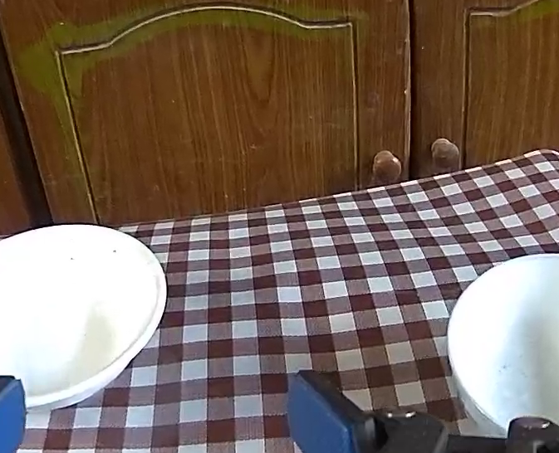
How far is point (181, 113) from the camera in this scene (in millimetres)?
560

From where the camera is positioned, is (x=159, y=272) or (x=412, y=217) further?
(x=412, y=217)

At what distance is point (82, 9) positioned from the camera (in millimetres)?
503

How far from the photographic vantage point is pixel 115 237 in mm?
383

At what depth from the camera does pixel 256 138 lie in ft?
1.888

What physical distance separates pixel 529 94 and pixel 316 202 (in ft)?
0.785

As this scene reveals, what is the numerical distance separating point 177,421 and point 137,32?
0.345 metres

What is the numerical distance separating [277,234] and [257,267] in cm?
4.7

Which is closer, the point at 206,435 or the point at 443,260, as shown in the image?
the point at 206,435

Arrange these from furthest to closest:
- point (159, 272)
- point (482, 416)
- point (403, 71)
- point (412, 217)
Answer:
point (403, 71)
point (412, 217)
point (159, 272)
point (482, 416)

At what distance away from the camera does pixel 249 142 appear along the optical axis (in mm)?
577

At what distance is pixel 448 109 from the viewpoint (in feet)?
1.853

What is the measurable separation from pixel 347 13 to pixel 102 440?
39.4 centimetres

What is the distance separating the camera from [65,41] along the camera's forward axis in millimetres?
517

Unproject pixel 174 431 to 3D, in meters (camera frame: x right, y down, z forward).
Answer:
(-0.055, 0.112, 0.322)

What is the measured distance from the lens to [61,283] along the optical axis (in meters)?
0.387

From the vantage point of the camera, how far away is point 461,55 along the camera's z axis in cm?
53.6

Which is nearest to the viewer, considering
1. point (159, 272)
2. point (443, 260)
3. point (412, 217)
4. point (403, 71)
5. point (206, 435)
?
point (206, 435)

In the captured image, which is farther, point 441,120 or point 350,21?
point 441,120

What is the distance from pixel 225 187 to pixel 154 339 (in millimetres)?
250

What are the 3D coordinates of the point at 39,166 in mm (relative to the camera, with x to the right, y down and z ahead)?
(-238, -61, 584)

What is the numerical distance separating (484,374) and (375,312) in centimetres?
9.9

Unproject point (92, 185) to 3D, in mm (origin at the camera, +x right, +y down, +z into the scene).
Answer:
(-186, -42, 597)
